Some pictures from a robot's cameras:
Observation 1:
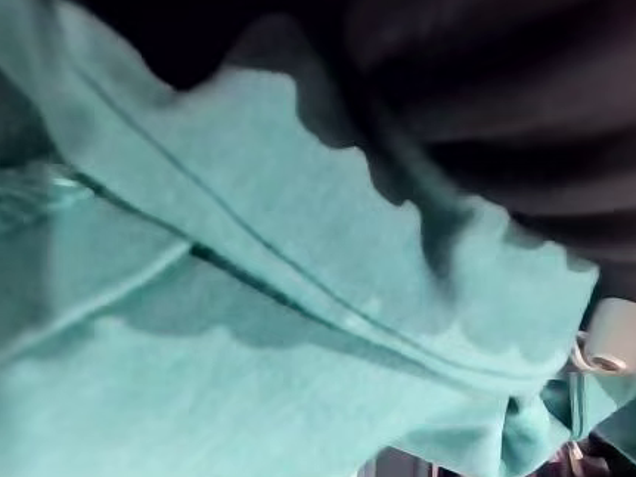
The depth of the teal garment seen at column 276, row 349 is 7.5 cm.
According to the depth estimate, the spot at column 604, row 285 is 8.1 cm from the camera.
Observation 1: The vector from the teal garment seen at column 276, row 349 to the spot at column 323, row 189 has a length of 2.7 cm.
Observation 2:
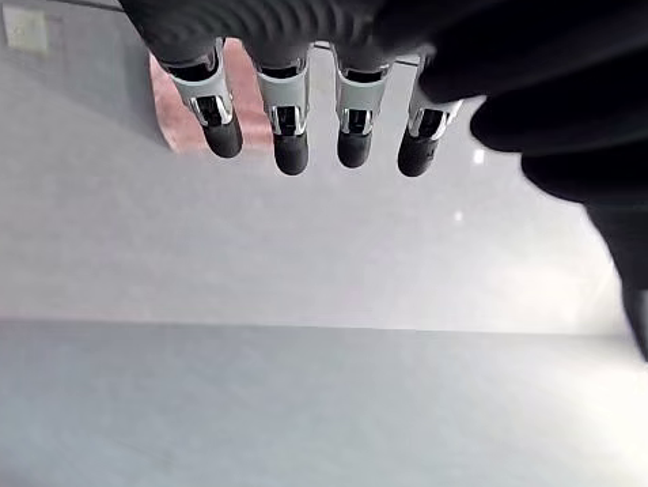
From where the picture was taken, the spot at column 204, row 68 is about 13.0 cm away.
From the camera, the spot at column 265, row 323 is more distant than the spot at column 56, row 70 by 16.6 cm.
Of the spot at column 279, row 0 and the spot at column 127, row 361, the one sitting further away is the spot at column 127, row 361.
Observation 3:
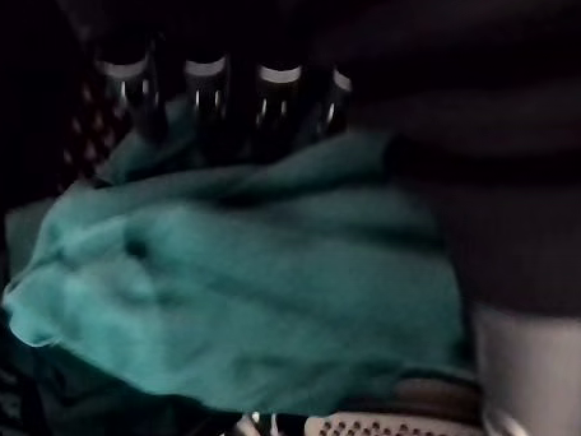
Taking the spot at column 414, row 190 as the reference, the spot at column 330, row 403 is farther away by 5.6 cm.
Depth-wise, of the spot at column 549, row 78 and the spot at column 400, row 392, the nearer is the spot at column 549, row 78.
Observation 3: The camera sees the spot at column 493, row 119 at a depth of 7.0 cm.
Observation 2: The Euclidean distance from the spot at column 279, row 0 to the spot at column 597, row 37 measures 5.4 cm.
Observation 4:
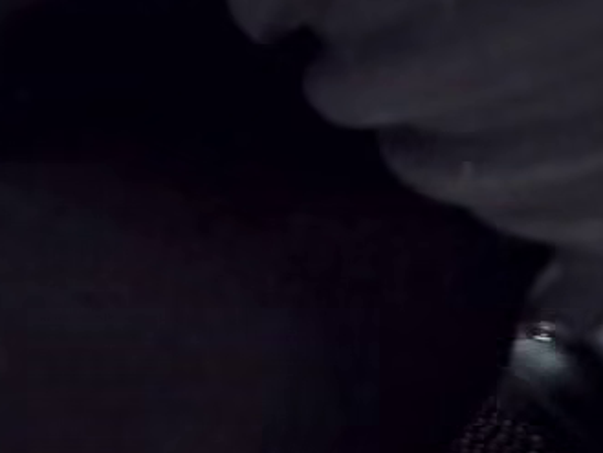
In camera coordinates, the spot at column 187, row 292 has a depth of 6.3 cm.
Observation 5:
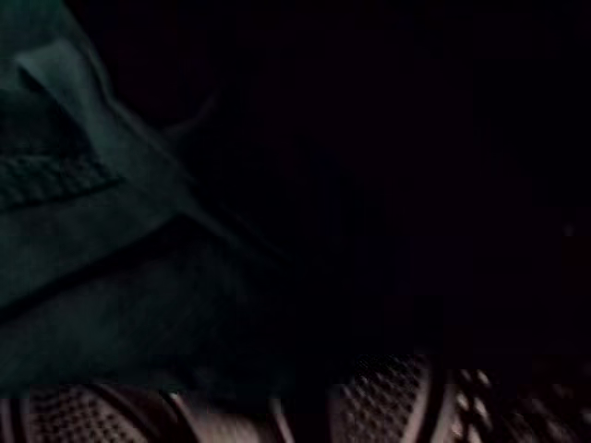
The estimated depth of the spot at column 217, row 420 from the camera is 15.3 cm.
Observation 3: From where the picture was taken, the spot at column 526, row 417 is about 9.2 cm away.
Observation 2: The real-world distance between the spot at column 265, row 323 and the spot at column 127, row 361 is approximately 29.7 cm.
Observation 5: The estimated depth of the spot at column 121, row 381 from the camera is 7.1 cm.
